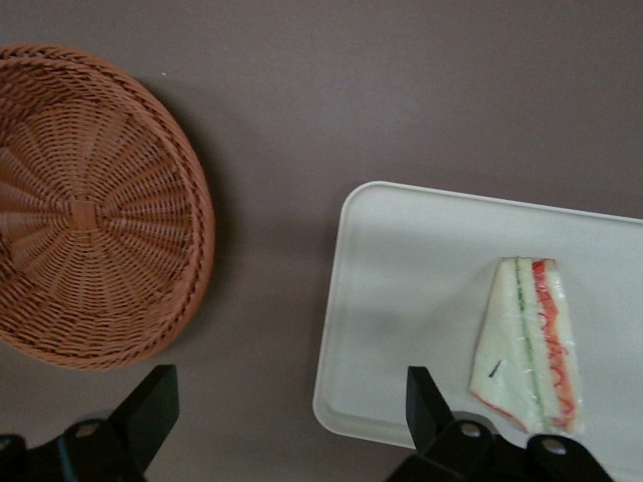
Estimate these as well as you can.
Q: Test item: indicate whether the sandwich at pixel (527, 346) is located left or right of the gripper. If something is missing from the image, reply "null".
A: right
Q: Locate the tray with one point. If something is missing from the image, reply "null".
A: (402, 261)
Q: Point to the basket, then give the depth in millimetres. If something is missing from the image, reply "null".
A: (95, 211), 382 mm
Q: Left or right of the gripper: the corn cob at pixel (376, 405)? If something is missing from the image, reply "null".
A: null
